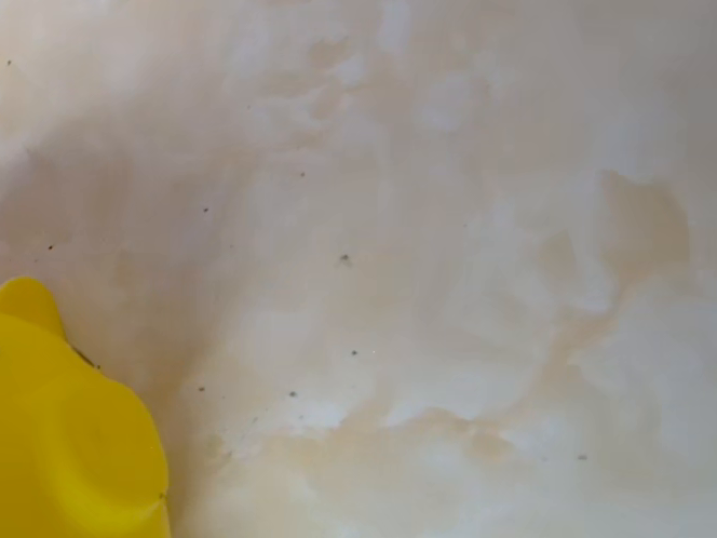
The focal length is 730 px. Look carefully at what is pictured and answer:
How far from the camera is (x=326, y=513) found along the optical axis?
19.7 centimetres

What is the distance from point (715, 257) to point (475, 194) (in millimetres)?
44

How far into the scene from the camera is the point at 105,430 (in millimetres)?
147

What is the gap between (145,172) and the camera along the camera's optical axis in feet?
0.675

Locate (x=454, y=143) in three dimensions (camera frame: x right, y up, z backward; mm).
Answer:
(20, 28, -191)

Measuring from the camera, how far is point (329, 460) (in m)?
0.197

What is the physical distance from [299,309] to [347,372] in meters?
0.018

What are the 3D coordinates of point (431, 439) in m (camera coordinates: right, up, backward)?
(0.014, -0.036, -0.192)

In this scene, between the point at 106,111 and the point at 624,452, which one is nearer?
the point at 624,452

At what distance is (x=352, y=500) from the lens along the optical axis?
0.642 ft

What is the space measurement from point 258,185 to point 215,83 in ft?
0.098

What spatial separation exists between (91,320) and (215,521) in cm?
6.2

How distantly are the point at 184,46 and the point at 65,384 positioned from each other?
0.102 m

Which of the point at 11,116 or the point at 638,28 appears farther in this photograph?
the point at 11,116

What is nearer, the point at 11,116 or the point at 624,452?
the point at 624,452

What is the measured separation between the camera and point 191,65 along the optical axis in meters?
0.203

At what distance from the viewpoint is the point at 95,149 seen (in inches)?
8.24

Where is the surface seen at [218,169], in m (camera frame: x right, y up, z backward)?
(-0.038, 0.026, -0.202)

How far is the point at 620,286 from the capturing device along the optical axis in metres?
0.185

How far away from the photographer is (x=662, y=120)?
7.24 inches
